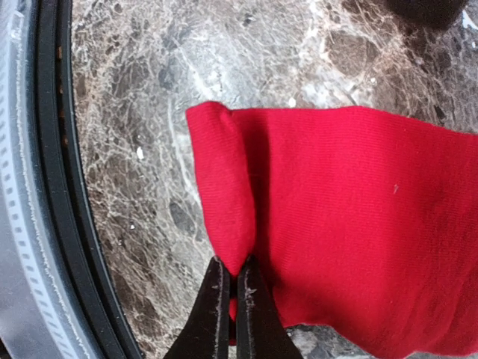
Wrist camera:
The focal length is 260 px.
Figure out the distance from the fingertips to the bright red soft fabric sock near x=352, y=201. approximately 0.043 m
